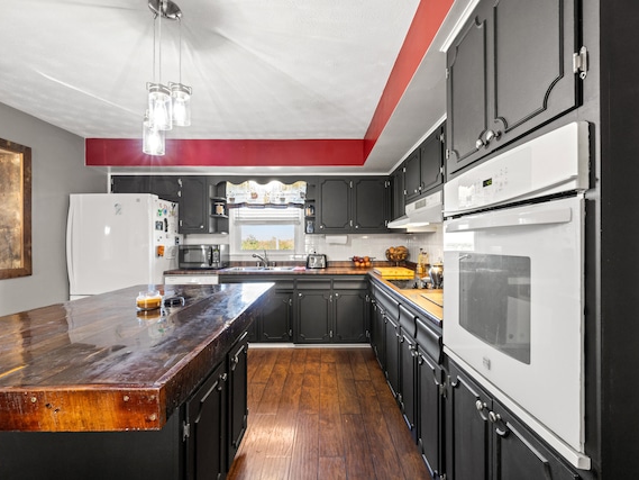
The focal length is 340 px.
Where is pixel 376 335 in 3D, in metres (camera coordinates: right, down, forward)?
(0.61, 1.00, 3.52)

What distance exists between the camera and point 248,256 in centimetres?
483

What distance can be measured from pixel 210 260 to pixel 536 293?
4.00 metres

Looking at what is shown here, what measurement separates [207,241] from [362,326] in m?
2.45

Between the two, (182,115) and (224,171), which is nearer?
(182,115)

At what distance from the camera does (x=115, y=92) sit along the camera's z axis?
283cm

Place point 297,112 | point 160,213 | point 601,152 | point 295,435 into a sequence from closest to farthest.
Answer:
point 601,152
point 295,435
point 297,112
point 160,213

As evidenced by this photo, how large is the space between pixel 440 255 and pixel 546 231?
2.68 metres

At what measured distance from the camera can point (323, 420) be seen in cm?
245

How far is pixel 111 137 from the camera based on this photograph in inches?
158

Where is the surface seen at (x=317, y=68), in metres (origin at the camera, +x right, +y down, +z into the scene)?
(-0.01, -1.20, 2.36)

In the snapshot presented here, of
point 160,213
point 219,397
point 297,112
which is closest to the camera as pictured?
point 219,397

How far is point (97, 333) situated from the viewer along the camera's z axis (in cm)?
127

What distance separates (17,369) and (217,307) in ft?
2.86

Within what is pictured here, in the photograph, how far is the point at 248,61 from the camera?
7.55ft

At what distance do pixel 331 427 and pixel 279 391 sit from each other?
28.8 inches

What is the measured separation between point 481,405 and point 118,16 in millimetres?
2597

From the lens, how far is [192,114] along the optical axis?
3.25 m

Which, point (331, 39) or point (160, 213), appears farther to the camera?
point (160, 213)

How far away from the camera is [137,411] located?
2.59 ft

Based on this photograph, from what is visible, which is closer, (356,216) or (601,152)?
(601,152)

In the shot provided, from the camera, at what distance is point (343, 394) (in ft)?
9.46

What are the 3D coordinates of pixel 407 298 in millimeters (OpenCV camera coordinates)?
(570, 380, 2169)
